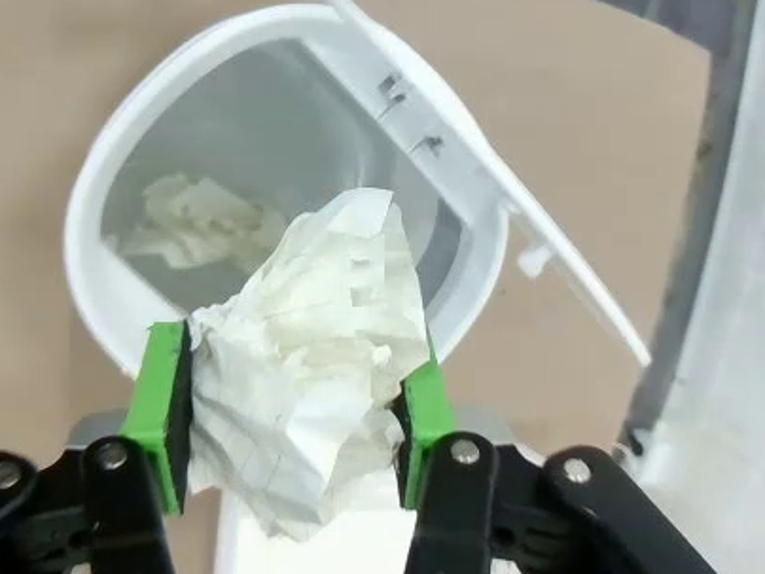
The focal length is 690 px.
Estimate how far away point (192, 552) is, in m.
0.366
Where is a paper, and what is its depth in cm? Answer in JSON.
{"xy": [305, 357], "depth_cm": 12.5}
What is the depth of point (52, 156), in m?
0.305
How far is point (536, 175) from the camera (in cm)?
38.6
